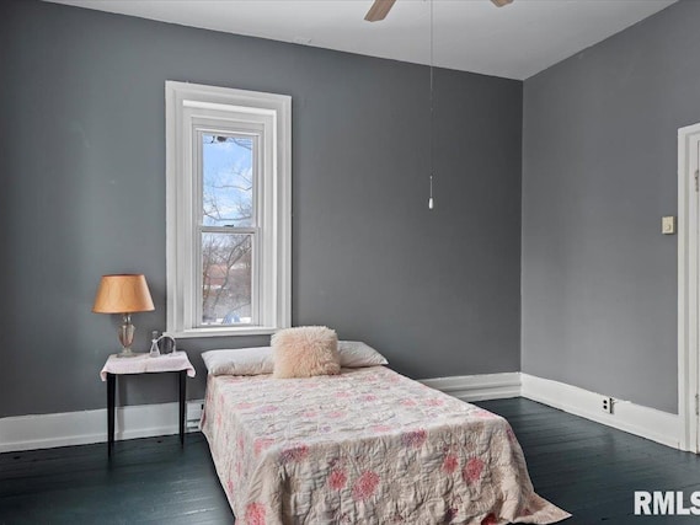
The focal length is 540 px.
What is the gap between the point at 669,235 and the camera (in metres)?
3.64

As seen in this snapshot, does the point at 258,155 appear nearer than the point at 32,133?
No

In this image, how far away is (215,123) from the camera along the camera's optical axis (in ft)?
13.3

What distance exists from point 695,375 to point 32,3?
4928mm

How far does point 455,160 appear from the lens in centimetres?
472

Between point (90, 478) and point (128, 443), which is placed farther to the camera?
point (128, 443)

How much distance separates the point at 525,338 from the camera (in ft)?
16.2

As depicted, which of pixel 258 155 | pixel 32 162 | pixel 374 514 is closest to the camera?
pixel 374 514

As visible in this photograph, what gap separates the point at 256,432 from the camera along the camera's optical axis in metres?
2.39

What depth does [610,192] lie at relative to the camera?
4086 millimetres

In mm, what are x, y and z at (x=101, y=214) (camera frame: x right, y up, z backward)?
(-1700, 328, -3639)

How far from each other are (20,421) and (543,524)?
3.17 metres

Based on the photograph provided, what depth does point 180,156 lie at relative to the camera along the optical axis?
3.84m

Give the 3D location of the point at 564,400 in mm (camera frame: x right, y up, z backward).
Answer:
(1760, -1134, -4445)

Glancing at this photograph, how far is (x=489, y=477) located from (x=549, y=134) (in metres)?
3.24

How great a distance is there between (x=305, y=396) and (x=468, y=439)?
0.97 metres

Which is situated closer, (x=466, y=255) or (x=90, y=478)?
(x=90, y=478)

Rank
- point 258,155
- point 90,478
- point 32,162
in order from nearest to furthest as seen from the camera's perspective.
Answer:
1. point 90,478
2. point 32,162
3. point 258,155

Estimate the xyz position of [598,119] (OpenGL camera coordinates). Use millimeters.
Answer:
(1924, 1106, -4190)

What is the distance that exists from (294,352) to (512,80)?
10.7 ft

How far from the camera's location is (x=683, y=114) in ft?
11.6

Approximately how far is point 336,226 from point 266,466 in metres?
2.45

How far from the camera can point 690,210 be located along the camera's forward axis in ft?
11.4
